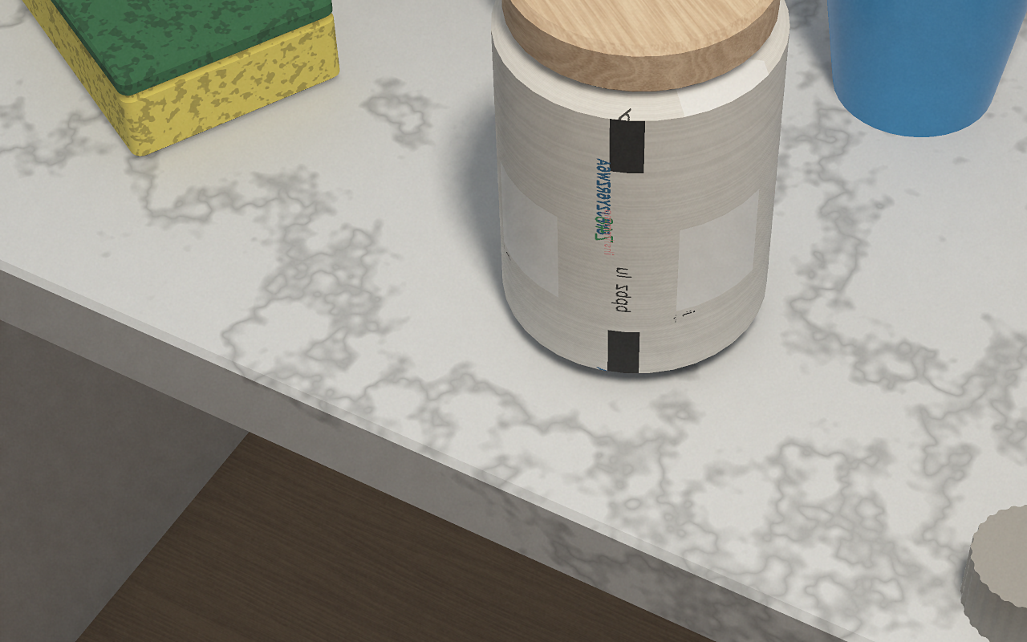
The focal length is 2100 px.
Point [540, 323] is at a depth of 23.0 inches.
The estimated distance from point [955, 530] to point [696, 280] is 3.7 inches.
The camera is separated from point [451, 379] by 23.3 inches.
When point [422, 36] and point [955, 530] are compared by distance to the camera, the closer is point [955, 530].
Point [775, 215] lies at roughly 24.9 inches from the camera.
